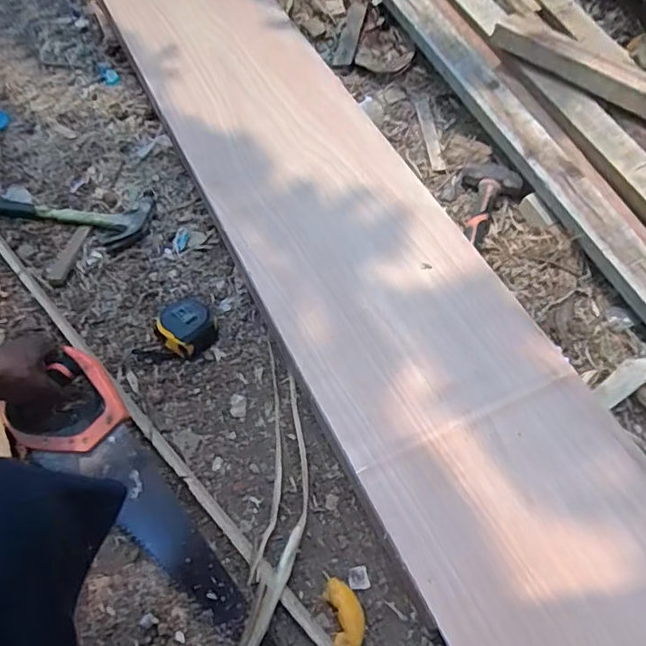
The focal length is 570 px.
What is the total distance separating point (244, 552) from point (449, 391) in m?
0.322

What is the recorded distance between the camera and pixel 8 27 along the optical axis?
1258mm

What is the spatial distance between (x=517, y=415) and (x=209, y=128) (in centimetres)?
70.1

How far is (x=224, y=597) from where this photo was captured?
0.617 m

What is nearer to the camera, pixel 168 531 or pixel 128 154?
pixel 168 531

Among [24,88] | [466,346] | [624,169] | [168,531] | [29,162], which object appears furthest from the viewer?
[24,88]

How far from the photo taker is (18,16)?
4.183ft

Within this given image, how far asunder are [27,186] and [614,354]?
997 mm

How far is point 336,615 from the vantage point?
626 millimetres

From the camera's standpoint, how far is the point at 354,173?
3.140 ft

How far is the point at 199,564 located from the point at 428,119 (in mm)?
861

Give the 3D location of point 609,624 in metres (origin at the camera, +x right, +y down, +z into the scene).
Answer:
(0.294, 0.310, 0.583)

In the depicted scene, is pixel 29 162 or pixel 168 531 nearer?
pixel 168 531

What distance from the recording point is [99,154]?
41.08 inches

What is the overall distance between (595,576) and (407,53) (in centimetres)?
98.6

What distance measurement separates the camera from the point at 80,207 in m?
0.961

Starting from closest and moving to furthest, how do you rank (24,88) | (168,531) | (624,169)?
(168,531), (624,169), (24,88)

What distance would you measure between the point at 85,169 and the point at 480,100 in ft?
2.320

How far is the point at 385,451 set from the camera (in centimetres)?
68.9

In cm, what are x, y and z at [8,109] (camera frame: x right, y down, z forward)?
(-61.2, -41.3, 110.6)

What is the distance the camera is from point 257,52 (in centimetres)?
111.8

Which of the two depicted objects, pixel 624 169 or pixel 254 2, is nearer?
pixel 624 169

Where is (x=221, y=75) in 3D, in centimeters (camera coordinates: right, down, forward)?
(-18.8, -45.3, 105.5)
